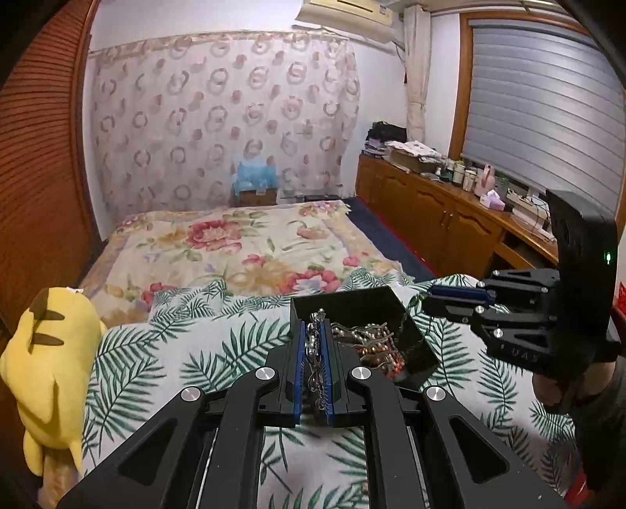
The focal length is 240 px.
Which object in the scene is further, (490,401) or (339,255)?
(339,255)

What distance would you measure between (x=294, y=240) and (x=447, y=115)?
5.640 ft

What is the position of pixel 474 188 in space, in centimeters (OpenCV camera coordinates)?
(113.9, -54.4, 134.5)

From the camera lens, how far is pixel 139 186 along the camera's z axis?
60.00 inches

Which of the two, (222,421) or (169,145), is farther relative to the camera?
(169,145)

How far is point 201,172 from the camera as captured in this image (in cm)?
170.4

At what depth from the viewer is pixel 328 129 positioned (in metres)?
1.844

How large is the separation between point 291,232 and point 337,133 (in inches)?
51.16

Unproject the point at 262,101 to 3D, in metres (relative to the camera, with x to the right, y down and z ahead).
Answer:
(-0.397, -1.316, 1.563)

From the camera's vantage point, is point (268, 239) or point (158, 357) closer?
point (158, 357)

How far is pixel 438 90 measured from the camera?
4.799 feet

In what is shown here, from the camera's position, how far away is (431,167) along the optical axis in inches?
59.93

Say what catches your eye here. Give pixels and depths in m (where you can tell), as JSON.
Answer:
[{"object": "wooden sideboard", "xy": [442, 211], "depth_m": 1.375}, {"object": "yellow plush toy", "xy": [47, 360]}, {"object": "silver hair comb", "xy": [313, 352]}, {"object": "floral bedspread", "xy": [242, 242], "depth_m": 1.015}, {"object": "black open box", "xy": [418, 344], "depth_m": 0.238}]

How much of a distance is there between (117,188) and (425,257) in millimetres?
2493

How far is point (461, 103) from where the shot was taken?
1.314 m

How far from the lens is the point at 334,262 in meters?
0.933

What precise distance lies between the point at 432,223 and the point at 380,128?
103.6 centimetres

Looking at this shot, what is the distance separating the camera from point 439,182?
147.2cm
